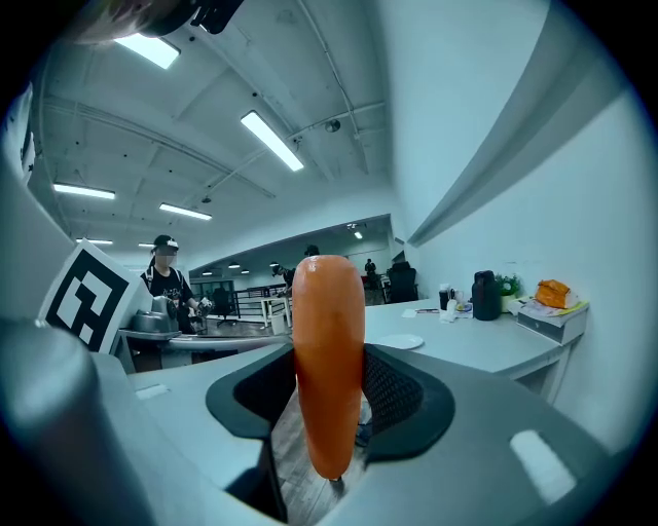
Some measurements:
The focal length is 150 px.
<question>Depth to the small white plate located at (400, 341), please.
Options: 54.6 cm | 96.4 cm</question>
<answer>54.6 cm</answer>
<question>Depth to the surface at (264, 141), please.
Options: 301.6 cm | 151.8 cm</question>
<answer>151.8 cm</answer>
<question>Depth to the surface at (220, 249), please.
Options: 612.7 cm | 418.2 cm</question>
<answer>418.2 cm</answer>
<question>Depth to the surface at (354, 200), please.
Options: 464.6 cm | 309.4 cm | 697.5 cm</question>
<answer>309.4 cm</answer>
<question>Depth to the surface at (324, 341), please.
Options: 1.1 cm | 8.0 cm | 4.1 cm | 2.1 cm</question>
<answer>8.0 cm</answer>
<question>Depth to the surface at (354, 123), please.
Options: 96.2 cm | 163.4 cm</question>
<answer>163.4 cm</answer>
